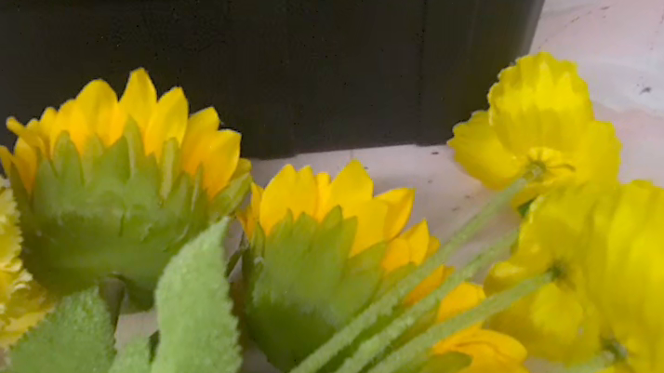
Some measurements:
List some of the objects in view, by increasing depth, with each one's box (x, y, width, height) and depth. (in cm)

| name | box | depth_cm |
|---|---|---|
| yellow artificial poppy | [485, 187, 126, 177] | 17.7 |
| yellow artificial poppy | [450, 53, 171, 153] | 22.9 |

